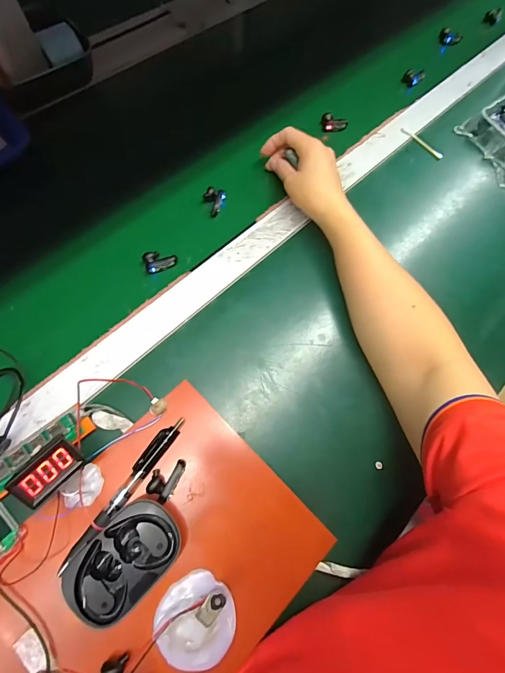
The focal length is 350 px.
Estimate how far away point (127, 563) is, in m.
0.261
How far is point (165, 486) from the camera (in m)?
0.298
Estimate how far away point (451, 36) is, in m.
0.575
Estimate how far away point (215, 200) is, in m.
0.423
